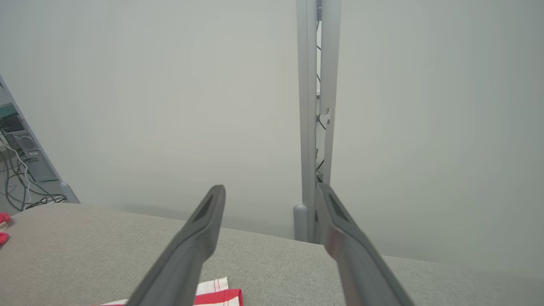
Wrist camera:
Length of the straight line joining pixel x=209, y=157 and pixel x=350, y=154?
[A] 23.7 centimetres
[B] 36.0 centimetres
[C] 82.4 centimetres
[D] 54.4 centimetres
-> B
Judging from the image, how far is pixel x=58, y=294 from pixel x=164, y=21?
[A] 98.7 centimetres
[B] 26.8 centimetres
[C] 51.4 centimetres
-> C
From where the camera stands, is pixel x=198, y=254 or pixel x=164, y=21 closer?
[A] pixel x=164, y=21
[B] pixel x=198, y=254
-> B
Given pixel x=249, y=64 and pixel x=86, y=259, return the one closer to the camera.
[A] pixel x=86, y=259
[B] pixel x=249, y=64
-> A
